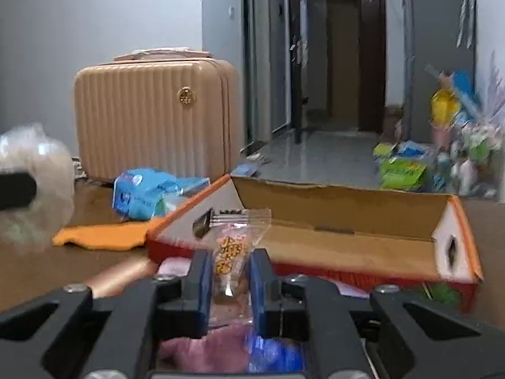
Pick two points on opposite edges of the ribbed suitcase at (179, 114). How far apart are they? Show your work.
Physical size ≈ 31.3 cm
Opposite edges: (76, 115), (237, 114)
Size in the image = √((237 - 76)² + (115 - 114)²) = 161 px
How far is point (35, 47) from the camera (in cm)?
350.6
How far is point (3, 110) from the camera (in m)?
3.86
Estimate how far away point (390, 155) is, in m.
3.03
